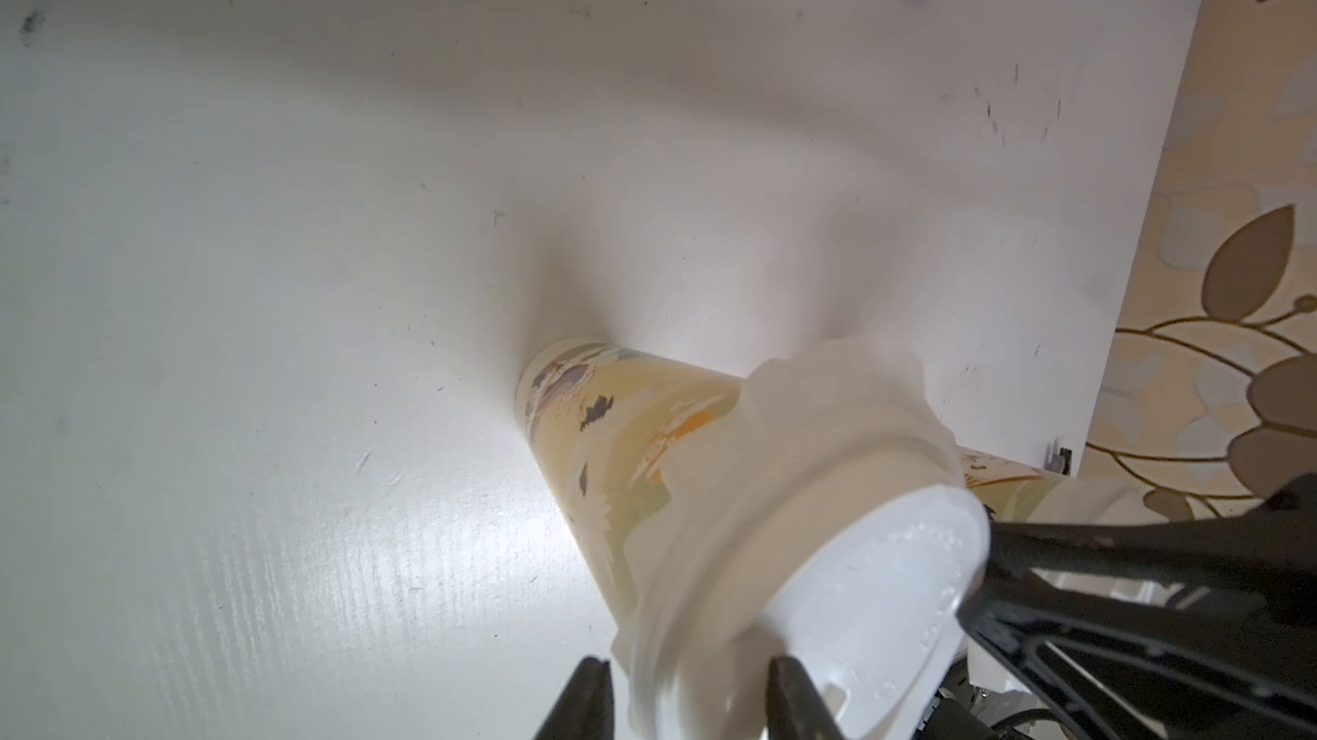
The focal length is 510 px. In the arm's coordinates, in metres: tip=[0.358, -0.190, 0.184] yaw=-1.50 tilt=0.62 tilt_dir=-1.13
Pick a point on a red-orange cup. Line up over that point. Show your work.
Red-orange cup: at (632, 448)
Going straight down, the gripper lands at: (691, 685)
Error right in the image ≈ 0.014 m (measured parallel to the ground, though from here the point appears left of the landing spot)
Error up in the image ≈ 0.026 m
Image right, in the arm's axes = (cos(yaw), sin(yaw)) = (cos(-1.50), sin(-1.50)) = (0.071, -0.997)
Image up, in the arm's axes = (-sin(yaw), cos(yaw)) = (0.997, 0.071)
Move = error right × image right + error up × image up = 0.014 × (0.071, -0.997) + 0.026 × (0.997, 0.071) = (0.027, -0.012) m
Goal = tip + move = (0.358, -0.190) + (0.027, -0.012) = (0.385, -0.202) m
Distance to move = √(0.027² + (-0.012)²) = 0.030 m
Lined up before the move (within 0.02 m)? 0.030 ≥ 0.02, so no
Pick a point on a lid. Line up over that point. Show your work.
Lid: at (854, 596)
Going straight down, the gripper lands at: (691, 685)
Error right in the image ≈ 0.034 m
Error up in the image ≈ 0.011 m
Image right, in the arm's axes = (cos(yaw), sin(yaw)) = (cos(-1.50), sin(-1.50)) = (0.071, -0.997)
Image up, in the arm's axes = (-sin(yaw), cos(yaw)) = (0.997, 0.071)
Move = error right × image right + error up × image up = 0.034 × (0.071, -0.997) + 0.011 × (0.997, 0.071) = (0.013, -0.033) m
Goal = tip + move = (0.358, -0.190) + (0.013, -0.033) = (0.371, -0.223) m
Distance to move = √(0.013² + (-0.033)²) = 0.035 m
Lined up before the move (within 0.02 m)? 0.035 ≥ 0.02, so no
